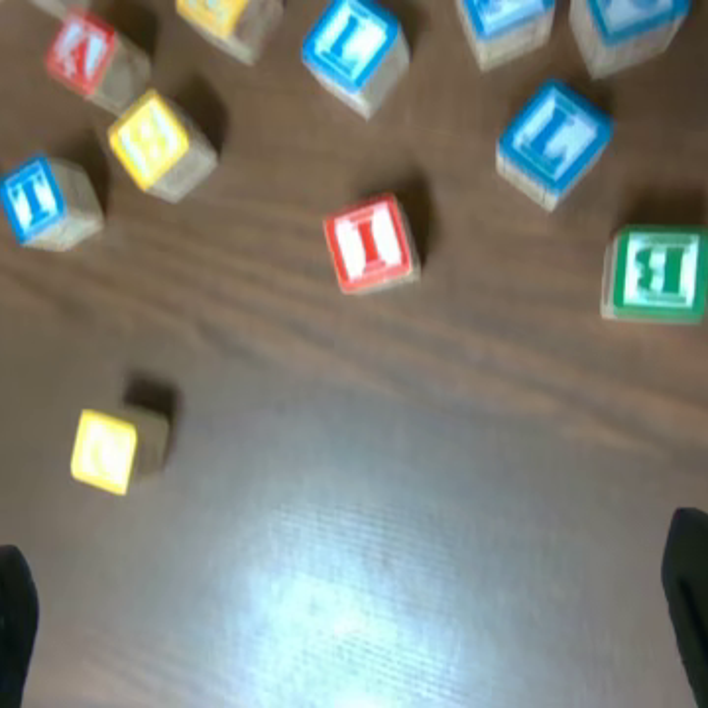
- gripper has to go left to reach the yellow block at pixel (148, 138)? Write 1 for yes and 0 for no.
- 1
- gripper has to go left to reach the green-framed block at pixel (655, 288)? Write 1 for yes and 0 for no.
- 0
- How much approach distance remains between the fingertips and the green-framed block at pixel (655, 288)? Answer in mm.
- Still 142 millimeters.
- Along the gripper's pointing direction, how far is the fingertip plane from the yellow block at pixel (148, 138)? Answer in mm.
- Around 217 millimeters forward.
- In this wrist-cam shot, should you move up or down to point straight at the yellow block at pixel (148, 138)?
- Shift up, then it points at the yellow block at pixel (148, 138).
